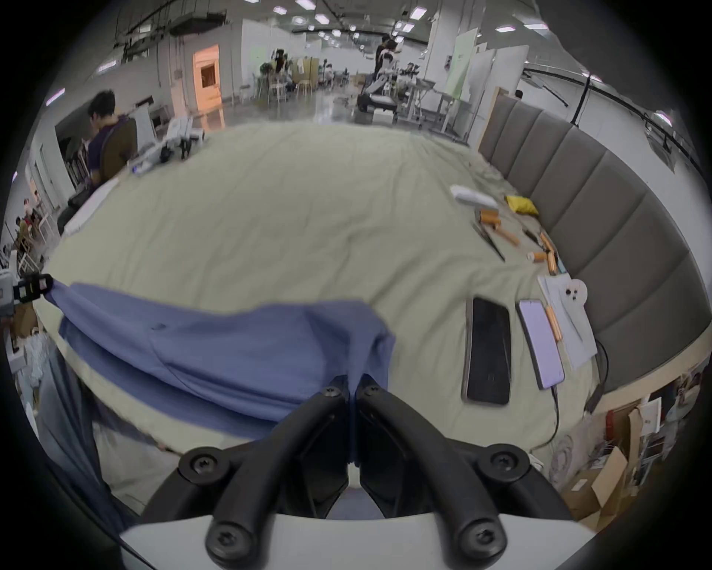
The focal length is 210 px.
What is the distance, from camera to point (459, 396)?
0.714 ft

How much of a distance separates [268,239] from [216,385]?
0.231 meters

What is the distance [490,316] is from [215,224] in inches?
19.59

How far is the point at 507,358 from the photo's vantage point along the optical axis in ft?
0.797

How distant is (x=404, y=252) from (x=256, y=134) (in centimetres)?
79.4

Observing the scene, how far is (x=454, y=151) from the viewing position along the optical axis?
28.37 inches

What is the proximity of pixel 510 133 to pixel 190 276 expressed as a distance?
1.094m

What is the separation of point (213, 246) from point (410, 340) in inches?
13.31

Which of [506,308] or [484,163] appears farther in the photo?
[484,163]

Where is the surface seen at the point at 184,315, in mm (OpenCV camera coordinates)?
(-230, 40, 220)

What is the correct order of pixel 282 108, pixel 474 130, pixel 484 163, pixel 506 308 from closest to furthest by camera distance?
pixel 506 308 < pixel 484 163 < pixel 474 130 < pixel 282 108

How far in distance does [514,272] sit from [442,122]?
181.57 inches

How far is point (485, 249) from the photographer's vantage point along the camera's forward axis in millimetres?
372

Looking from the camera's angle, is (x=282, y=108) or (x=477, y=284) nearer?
(x=477, y=284)

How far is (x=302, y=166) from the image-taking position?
47.5cm

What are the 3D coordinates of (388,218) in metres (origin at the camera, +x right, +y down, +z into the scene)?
(0.061, -0.127, 0.382)

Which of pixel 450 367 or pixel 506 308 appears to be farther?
pixel 506 308

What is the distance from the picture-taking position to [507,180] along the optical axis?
0.618m

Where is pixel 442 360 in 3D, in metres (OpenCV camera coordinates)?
(0.109, 0.095, 0.242)

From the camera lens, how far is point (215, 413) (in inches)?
6.37

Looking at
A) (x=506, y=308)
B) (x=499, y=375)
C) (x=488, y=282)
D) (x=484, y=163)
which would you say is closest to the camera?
(x=499, y=375)

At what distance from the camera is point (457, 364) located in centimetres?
24.1

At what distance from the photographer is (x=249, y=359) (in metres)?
0.191
